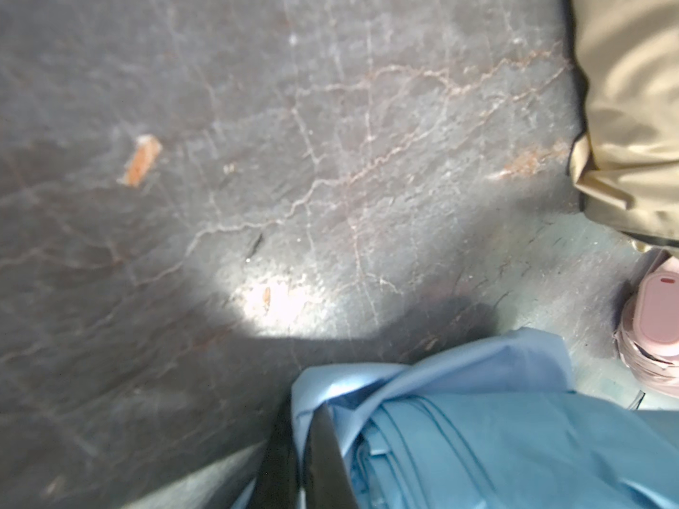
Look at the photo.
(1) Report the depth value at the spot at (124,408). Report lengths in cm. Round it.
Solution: 6 centimetres
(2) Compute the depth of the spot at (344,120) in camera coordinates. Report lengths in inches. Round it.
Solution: 3 inches
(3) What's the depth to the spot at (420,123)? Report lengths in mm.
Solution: 85 millimetres
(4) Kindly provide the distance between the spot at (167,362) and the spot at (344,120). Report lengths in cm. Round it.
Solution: 6 centimetres
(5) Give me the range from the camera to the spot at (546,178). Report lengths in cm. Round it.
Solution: 14 centimetres
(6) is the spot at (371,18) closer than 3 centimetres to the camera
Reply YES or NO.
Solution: NO
